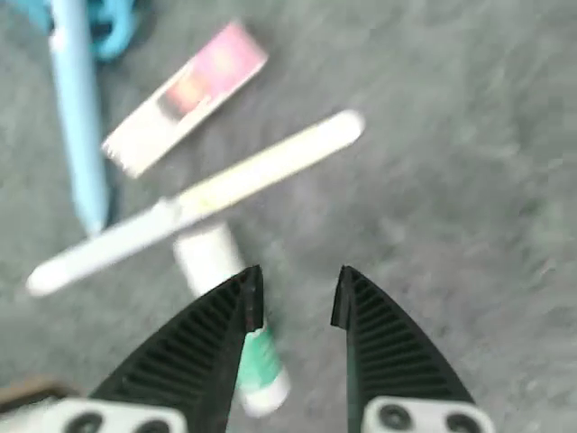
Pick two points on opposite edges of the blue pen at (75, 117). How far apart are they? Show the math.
Real size: about 1.3 cm
Opposite edges: (61, 119), (99, 114)
Apparent size = sqrt((99 - 61)^2 + (119 - 114)^2) = 38 px
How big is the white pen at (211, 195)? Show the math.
Real size: about 15.7 cm
Opposite edges: (27, 287), (363, 120)
Apparent size = sqrt((363 - 27)^2 + (287 - 120)^2) = 375 px
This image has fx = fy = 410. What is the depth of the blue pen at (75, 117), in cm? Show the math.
Distance from the camera = focal length * real size / apparent size = 410 * 1.3 / 38 = 14.0 cm
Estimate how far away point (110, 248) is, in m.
0.165
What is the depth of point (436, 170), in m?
0.157
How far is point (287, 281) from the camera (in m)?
0.175
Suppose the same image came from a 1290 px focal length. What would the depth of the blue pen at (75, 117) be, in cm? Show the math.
Distance from the camera = focal length * real size / apparent size = 1290 * 1.3 / 38 = 44.1 cm
